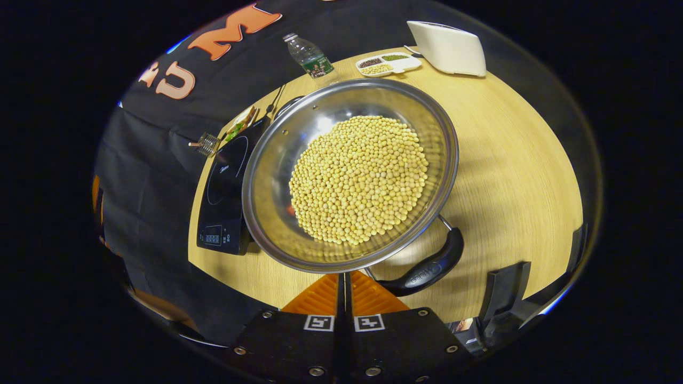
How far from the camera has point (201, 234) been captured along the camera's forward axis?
0.288 meters

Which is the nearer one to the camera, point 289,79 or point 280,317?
point 280,317

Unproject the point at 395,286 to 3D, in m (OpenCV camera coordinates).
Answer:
(0.037, 0.073, 0.103)

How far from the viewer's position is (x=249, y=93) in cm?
57.5

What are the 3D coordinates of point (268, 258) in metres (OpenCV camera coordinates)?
(-0.120, 0.114, 0.240)

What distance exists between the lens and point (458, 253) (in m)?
0.095

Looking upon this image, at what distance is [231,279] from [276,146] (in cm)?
31.7

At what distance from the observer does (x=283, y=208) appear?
0.718ft

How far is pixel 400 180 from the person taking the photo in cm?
16.9

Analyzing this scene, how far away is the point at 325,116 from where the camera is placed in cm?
23.4

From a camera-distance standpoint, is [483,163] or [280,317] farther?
[483,163]

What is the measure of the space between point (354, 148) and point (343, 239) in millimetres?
128

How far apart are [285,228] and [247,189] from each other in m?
0.078

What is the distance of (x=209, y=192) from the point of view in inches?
12.80

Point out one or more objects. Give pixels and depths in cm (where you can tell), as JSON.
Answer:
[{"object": "black stand", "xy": [501, 290]}, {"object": "black induction cooktop", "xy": [224, 176], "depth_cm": 31.2}, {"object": "wide steel pot", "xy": [267, 160], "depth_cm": 23.0}, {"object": "water bottle", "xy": [309, 53]}, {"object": "white box appliance", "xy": [445, 48]}]

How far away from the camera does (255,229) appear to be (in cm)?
16.9

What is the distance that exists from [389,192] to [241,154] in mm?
308

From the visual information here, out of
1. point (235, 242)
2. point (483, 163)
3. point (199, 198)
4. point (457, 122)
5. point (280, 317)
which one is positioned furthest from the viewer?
point (199, 198)
